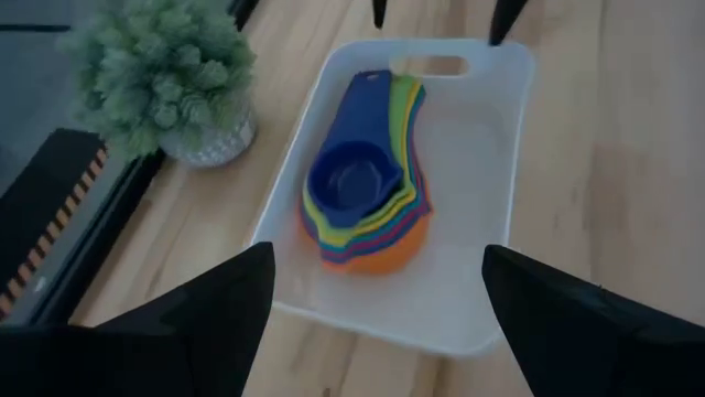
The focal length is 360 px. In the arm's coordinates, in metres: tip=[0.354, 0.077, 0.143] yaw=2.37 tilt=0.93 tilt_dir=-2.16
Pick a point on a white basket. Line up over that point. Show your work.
White basket: at (422, 308)
Going straight down, the gripper lands at: (425, 346)
Gap right in the image ≈ 0.000 m
Gap up in the image ≈ 0.023 m
Image right, in the arm's axes = (cos(yaw), sin(yaw)) = (cos(2.37), sin(2.37)) = (-0.717, 0.697)
Image up, in the arm's axes = (-sin(yaw), cos(yaw)) = (-0.697, -0.717)
Move = gap right × image right + gap up × image up = 0.000 × (-0.717, 0.697) + 0.023 × (-0.697, -0.717) = (-0.016, -0.016) m
New position = tip + move = (0.354, 0.077) + (-0.016, -0.016) = (0.338, 0.061) m
Distance to move = √((-0.016)² + (-0.016)²) = 0.023 m
Lined up before the move (within 0.02 m)? 0.023 ≥ 0.02, so no
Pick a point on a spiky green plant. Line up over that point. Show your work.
Spiky green plant: at (160, 50)
Going straight down, the gripper lands at: (425, 346)
Gap right in the image ≈ -0.148 m
Gap up in the image ≈ 0.171 m
Image right, in the arm's axes = (cos(yaw), sin(yaw)) = (cos(2.37), sin(2.37)) = (-0.717, 0.697)
Image up, in the arm's axes = (-sin(yaw), cos(yaw)) = (-0.697, -0.717)
Move = gap right × image right + gap up × image up = -0.148 × (-0.717, 0.697) + 0.171 × (-0.697, -0.717) = (-0.013, -0.226) m
New position = tip + move = (0.354, 0.077) + (-0.013, -0.226) = (0.341, -0.149) m
Distance to move = √((-0.013)² + (-0.226)²) = 0.226 m
Lined up before the move (within 0.02 m)? 0.226 ≥ 0.02, so no
